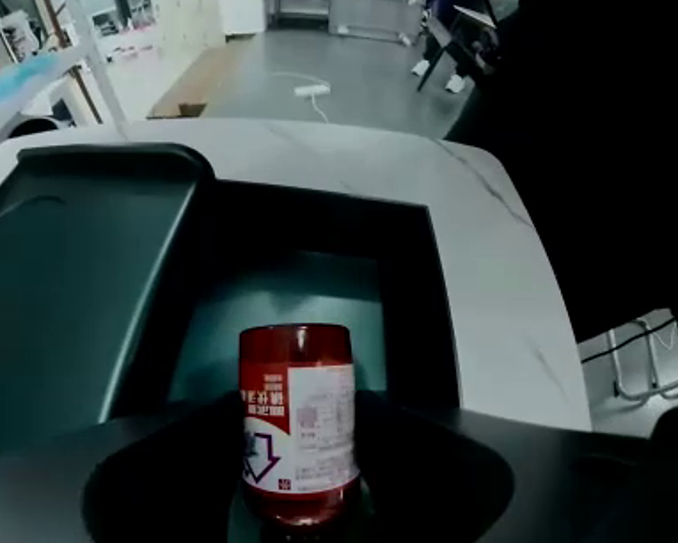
<question>Are the camera and the surface at (476, 313) more than 0.1 meters apart? (Y/N)</question>
<answer>Y</answer>
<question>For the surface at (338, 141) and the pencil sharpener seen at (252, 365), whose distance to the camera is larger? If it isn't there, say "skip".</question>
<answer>skip</answer>
